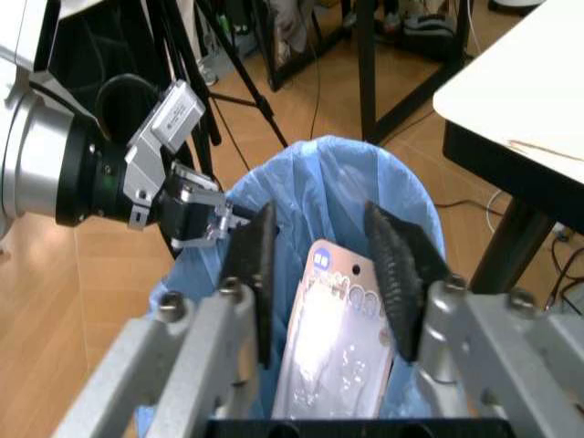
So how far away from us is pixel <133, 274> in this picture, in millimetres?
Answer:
1429mm
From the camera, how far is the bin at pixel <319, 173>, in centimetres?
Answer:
27.7cm
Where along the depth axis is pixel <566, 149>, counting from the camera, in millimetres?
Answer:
232mm
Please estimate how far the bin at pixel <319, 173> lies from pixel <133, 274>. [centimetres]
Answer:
141.6cm
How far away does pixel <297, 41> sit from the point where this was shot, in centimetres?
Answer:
204.1cm
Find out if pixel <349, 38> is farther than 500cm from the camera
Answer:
no
